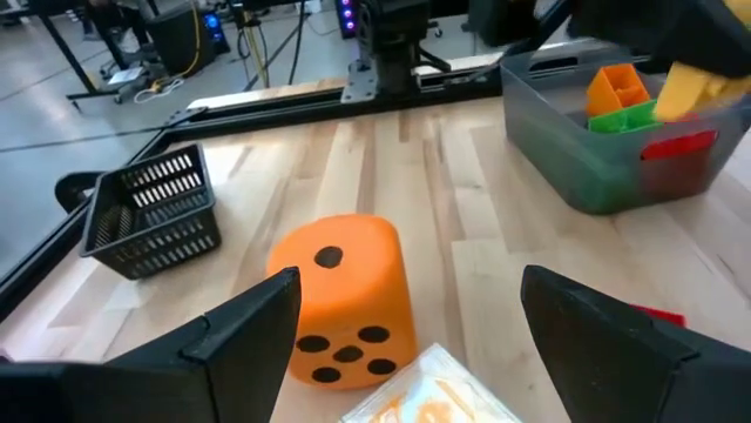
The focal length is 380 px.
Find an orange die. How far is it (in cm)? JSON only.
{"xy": [346, 293], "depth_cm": 19.4}
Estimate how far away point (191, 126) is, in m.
0.59
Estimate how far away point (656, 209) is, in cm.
31.1
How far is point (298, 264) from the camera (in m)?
0.22
